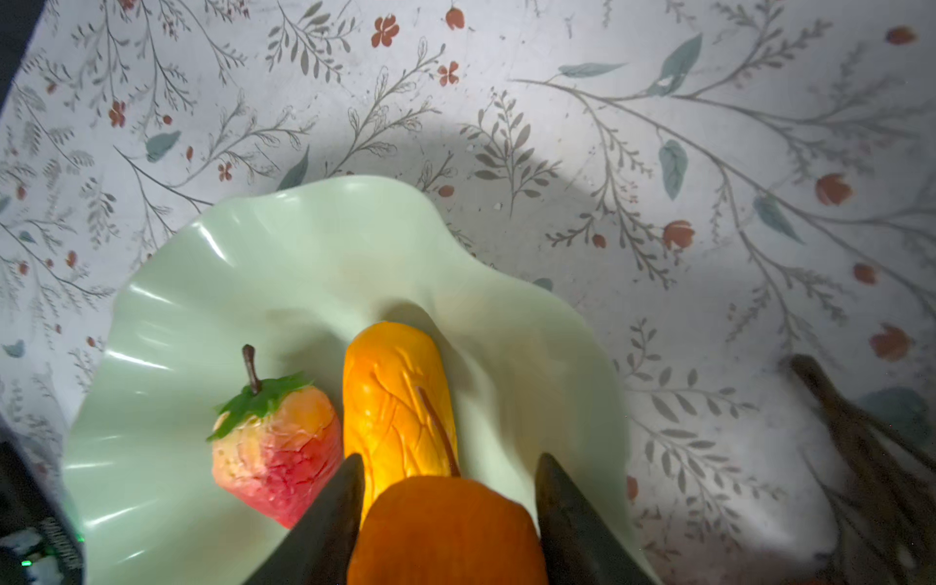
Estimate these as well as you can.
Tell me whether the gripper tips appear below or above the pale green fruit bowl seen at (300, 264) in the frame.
below
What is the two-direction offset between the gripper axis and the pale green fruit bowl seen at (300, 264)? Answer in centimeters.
6.4 to the left, then 3.1 up
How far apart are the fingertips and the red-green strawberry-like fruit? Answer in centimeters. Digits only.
7.9
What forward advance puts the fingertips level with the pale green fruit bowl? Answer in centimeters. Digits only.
6.9
